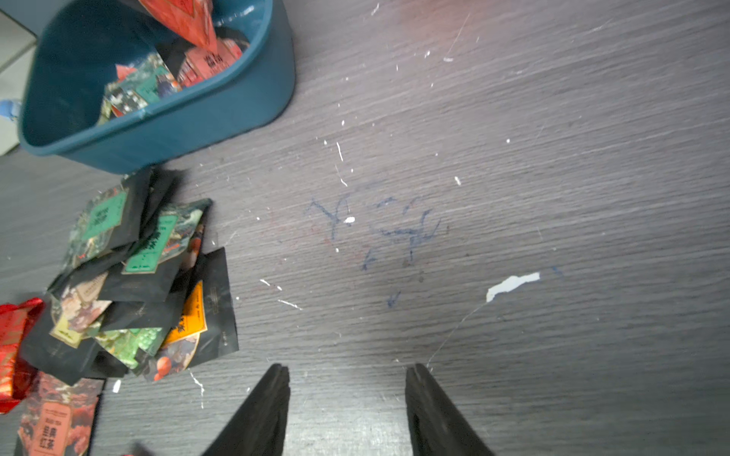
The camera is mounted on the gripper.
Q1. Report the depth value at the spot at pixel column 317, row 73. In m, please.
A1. 0.226

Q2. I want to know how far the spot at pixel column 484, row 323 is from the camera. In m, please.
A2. 0.151

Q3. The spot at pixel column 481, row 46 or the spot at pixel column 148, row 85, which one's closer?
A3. spot at pixel column 481, row 46

